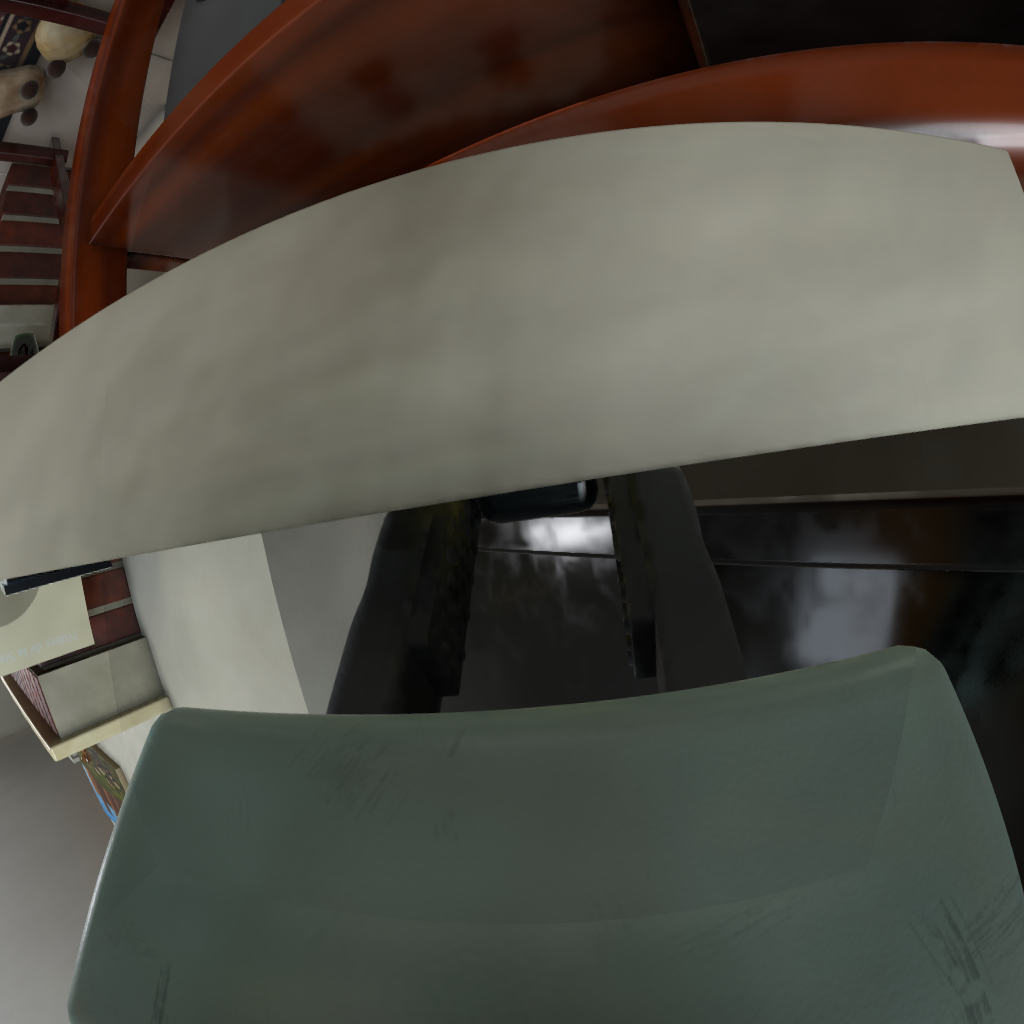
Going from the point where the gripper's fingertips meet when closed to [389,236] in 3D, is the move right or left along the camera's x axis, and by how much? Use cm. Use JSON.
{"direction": "left", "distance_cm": 2.0}

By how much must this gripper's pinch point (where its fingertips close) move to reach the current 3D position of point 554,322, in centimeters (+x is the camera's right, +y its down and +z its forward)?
(-0.2, 0.9, -8.3)

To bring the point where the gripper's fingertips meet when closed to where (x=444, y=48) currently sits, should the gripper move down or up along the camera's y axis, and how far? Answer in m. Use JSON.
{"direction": "up", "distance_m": 0.172}

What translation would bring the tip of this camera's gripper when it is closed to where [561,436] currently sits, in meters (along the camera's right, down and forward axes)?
(-0.002, 0.020, -0.082)

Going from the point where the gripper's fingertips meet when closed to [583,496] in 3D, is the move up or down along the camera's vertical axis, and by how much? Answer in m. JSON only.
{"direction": "down", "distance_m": 0.024}

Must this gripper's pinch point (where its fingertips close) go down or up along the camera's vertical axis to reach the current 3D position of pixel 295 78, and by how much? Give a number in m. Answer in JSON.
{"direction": "up", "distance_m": 0.161}

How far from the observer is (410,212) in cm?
4.9

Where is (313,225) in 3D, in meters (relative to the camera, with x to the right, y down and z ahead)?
(-0.023, -0.033, 0.051)

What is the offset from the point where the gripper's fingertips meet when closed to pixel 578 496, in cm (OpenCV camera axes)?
(0.6, 2.4, -3.4)

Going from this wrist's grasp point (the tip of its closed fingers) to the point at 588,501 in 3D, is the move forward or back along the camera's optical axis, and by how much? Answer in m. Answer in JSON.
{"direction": "back", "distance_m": 0.033}

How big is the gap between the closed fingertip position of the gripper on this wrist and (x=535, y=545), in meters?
0.291

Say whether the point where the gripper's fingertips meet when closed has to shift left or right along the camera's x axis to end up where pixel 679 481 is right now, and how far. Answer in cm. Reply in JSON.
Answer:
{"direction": "right", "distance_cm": 2.1}

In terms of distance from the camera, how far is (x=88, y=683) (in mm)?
701

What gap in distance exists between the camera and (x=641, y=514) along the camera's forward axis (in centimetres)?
8.0

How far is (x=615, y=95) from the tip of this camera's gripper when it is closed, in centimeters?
7.9

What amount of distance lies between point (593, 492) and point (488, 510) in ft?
0.067

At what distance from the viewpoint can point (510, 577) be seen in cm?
45.9

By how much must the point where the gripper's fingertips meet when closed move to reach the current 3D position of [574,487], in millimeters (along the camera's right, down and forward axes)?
(5, 23, -34)
